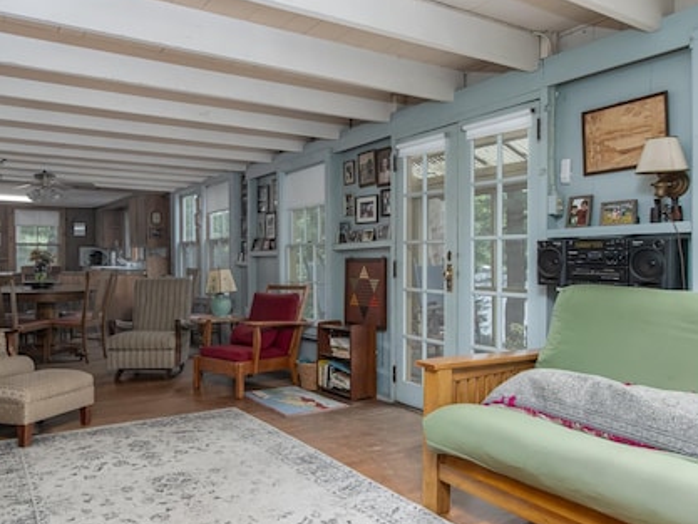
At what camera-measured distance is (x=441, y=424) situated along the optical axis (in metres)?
2.38

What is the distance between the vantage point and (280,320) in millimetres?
5104

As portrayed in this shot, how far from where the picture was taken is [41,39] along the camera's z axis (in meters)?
3.19

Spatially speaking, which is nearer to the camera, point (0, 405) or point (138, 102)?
point (0, 405)

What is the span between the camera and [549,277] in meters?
3.30

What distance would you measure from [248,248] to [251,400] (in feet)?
8.12

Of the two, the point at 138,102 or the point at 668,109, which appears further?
the point at 138,102

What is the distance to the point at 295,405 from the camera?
4362mm

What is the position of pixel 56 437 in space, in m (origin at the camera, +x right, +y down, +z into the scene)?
(-1.84, 1.10, 3.46)

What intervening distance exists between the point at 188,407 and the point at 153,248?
5.61m

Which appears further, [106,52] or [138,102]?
[138,102]

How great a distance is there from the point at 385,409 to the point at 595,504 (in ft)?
8.55

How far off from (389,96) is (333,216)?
123cm

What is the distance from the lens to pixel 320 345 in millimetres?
4914

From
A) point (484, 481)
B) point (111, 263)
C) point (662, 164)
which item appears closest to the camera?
point (484, 481)

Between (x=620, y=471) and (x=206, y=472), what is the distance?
6.54 ft

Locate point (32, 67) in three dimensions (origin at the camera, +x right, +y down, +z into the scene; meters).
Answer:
(-1.78, -1.09, 3.19)

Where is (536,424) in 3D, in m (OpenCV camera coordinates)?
(0.70, 0.61, 2.17)

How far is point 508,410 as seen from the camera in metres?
2.38

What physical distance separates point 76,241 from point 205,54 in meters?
10.4

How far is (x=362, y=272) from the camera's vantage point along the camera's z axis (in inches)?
196

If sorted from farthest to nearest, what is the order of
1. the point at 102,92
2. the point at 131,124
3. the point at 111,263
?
1. the point at 111,263
2. the point at 131,124
3. the point at 102,92

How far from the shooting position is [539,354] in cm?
283
